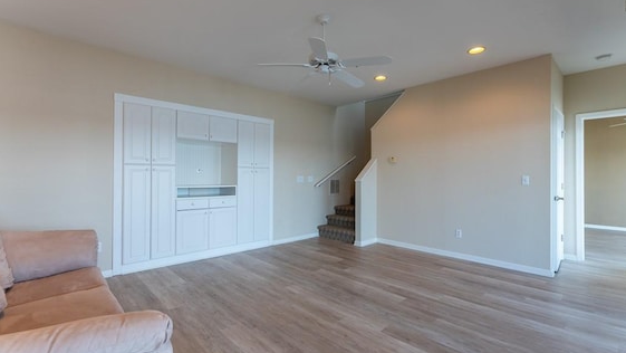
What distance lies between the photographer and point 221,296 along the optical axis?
3.13 metres

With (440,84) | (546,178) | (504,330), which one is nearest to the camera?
(504,330)

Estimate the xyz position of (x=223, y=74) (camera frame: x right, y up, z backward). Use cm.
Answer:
(-134, 154, -446)

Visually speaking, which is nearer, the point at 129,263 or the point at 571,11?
the point at 571,11

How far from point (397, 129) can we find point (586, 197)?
544 centimetres

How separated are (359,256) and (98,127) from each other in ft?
12.9

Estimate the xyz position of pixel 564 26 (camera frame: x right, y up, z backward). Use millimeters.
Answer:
(2560, 1530, -2919)

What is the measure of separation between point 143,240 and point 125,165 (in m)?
1.00

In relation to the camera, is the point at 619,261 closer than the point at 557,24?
No

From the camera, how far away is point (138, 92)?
3881mm

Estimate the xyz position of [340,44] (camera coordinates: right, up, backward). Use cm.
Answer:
(32, 151, -334)

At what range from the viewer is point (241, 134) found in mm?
4911

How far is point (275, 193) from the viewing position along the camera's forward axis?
544 cm

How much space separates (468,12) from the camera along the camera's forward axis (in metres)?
2.69

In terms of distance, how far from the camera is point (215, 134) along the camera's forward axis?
460cm

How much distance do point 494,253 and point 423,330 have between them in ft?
7.73

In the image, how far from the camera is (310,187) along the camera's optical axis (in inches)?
238

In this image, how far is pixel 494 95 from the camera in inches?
161

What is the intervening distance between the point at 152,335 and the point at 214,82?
13.4 feet

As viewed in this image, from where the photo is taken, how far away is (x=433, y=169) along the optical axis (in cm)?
477

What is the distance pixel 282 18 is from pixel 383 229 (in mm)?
3993

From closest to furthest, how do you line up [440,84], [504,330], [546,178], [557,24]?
[504,330] → [557,24] → [546,178] → [440,84]
